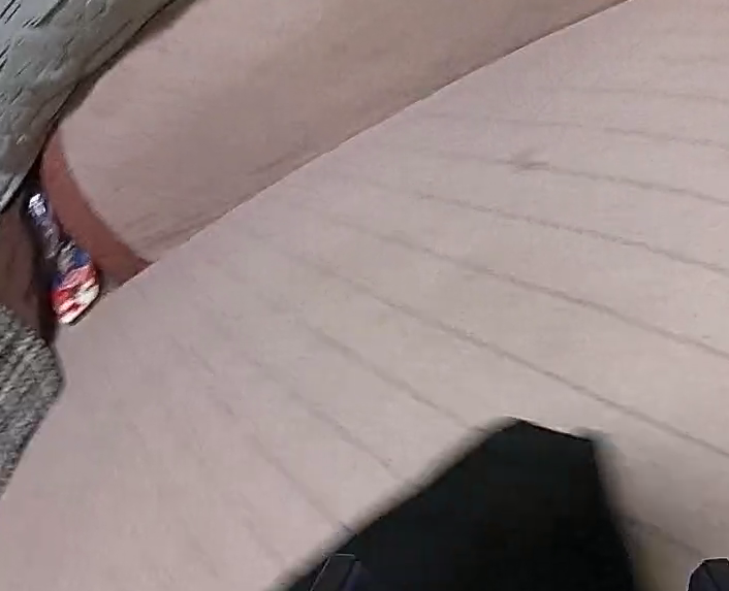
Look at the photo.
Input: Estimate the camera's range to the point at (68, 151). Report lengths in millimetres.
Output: I'd estimate 608mm.
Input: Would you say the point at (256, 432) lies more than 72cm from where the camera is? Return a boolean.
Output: false
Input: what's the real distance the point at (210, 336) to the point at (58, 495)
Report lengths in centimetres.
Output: Straight line: 20.0cm.
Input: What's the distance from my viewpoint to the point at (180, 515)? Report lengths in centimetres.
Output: Maybe 33.8cm.
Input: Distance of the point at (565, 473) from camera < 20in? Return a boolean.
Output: true
